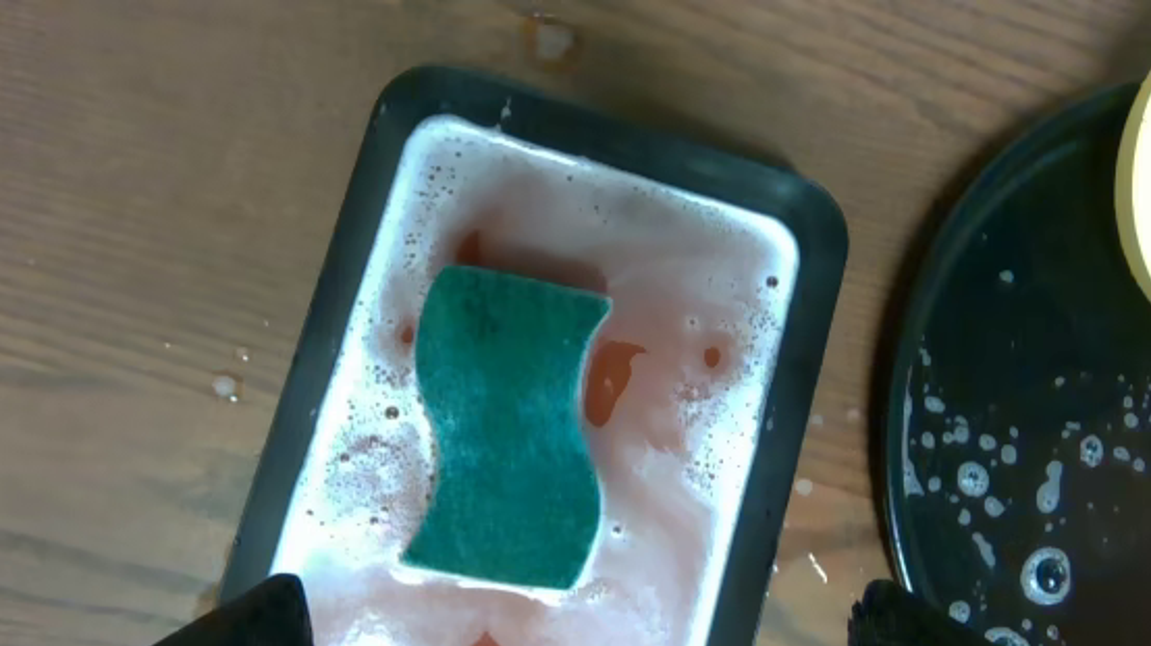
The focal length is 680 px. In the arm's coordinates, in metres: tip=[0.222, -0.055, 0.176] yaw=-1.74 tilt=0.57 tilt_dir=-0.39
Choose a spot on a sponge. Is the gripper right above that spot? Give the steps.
Sponge: at (505, 532)
Going straight down, the gripper lands at: (518, 502)
Gap right in the picture ≈ -0.005 m
Gap up in the picture ≈ -0.012 m
Picture right, in the arm's axes = (cos(yaw), sin(yaw)) = (cos(-1.74), sin(-1.74)) = (-0.168, -0.986)
Picture up, in the arm's axes = (-sin(yaw), cos(yaw)) = (0.986, -0.168)
Move = gap right * picture right + gap up * picture up = -0.005 * (-0.168, -0.986) + (-0.012) * (0.986, -0.168) = (-0.011, 0.007) m
Goal = tip + move = (0.222, -0.055) + (-0.011, 0.007) = (0.211, -0.048) m
Distance to move = sqrt((-0.011)^2 + 0.007^2) = 0.013 m
Lined up (within 0.02 m)? 0.013 < 0.02, so yes
